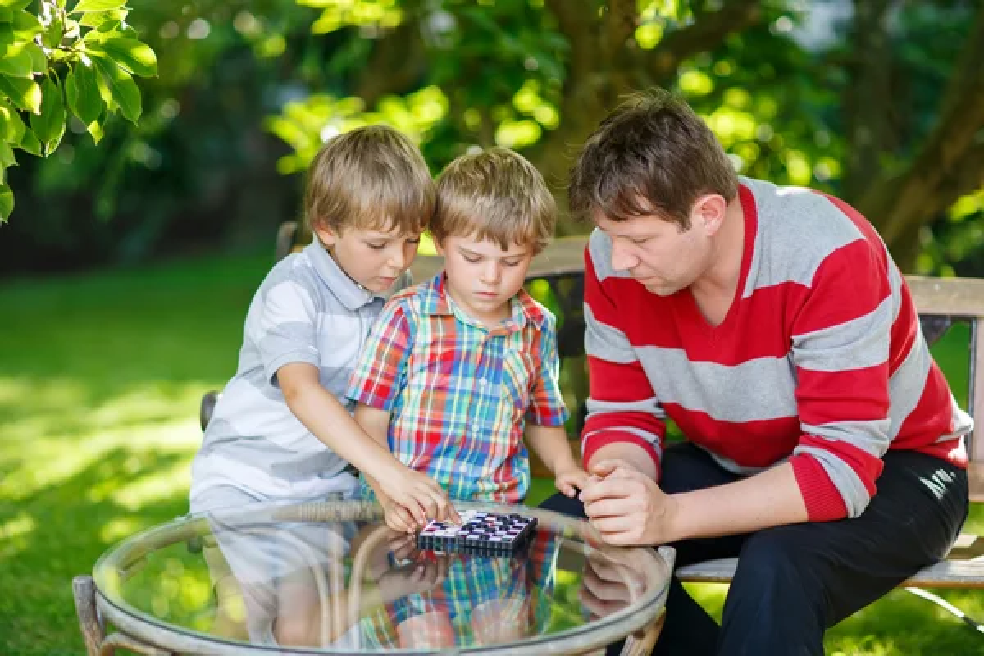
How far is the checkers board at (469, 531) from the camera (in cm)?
227.1
